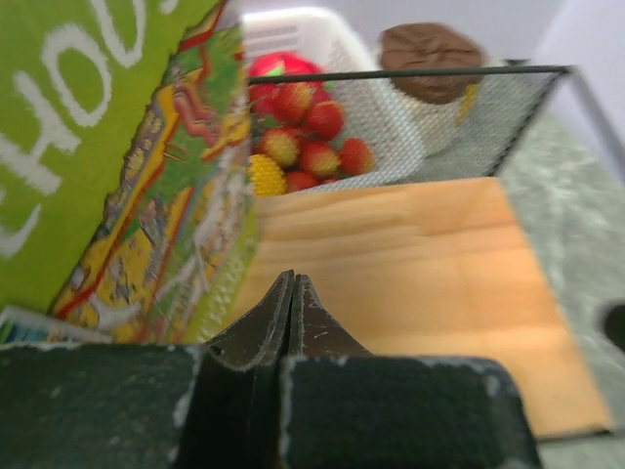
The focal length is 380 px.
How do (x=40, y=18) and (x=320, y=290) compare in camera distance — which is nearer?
(x=40, y=18)

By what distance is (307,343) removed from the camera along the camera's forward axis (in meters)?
0.081

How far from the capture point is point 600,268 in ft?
1.354

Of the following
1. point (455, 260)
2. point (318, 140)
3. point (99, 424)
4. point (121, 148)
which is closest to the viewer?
point (99, 424)

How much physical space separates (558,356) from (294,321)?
16.6 cm

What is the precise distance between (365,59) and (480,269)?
11.26 inches

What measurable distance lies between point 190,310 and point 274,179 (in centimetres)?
21.8

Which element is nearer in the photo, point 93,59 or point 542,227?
point 93,59

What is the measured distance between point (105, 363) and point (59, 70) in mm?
48

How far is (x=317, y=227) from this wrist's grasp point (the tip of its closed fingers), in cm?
7.9

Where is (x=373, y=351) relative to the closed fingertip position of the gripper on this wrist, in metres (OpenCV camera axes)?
(0.037, 0.039, 0.041)

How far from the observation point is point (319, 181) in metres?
0.372

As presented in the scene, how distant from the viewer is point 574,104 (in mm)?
548

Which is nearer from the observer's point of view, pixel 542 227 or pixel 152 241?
pixel 152 241

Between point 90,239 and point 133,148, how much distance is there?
20 mm

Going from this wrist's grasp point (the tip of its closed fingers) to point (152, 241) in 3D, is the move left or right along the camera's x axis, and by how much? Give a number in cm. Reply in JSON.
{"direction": "left", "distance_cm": 3.5}

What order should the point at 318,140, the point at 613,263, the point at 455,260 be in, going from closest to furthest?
1. the point at 455,260
2. the point at 318,140
3. the point at 613,263

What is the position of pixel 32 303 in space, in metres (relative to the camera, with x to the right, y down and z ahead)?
(-0.047, 0.011, 0.064)

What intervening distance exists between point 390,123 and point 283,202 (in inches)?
7.53

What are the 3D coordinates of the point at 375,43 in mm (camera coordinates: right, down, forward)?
(86, -259, 508)

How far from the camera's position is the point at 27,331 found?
6.5cm

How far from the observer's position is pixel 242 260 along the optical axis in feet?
0.626

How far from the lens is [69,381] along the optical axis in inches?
1.26

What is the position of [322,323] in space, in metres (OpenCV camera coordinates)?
(0.003, 0.021, 0.094)

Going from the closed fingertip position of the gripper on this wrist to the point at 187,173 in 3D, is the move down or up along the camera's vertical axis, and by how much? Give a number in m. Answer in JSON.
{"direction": "up", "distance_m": 0.035}

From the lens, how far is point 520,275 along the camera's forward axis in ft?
0.704

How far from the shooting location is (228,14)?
96 millimetres
